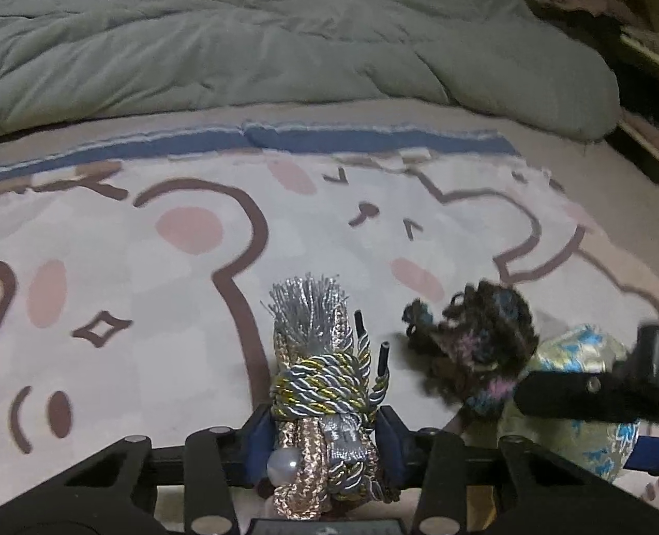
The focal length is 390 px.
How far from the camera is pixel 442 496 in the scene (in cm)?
6.5

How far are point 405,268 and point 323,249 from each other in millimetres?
63

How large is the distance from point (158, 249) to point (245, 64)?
332mm

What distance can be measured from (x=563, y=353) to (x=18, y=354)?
10.63 inches

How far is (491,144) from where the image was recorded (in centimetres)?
51.8

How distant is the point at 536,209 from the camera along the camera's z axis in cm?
39.9

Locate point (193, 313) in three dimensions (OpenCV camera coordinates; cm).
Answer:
(-7.7, 2.5, 21.1)

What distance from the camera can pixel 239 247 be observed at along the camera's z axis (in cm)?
25.4

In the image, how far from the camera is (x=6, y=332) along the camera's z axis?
169mm

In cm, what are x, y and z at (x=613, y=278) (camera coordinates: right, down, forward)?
(31.2, -0.1, 34.7)

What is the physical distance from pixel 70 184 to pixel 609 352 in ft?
1.156

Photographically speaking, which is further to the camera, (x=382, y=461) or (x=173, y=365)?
(x=173, y=365)

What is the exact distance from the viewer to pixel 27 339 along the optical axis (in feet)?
0.558

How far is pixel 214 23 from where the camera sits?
0.431 metres

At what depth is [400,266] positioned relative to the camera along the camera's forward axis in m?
0.286

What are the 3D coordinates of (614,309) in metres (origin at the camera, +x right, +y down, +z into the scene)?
(0.284, 0.030, 0.312)

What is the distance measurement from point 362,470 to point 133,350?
137 millimetres

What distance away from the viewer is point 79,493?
57 millimetres

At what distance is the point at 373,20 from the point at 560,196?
0.382m

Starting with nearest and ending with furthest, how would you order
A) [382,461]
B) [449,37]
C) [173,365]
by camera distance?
[382,461]
[173,365]
[449,37]

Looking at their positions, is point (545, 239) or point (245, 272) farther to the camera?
point (545, 239)

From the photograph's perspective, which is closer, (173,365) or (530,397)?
(530,397)

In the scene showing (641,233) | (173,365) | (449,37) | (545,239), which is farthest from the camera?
(449,37)
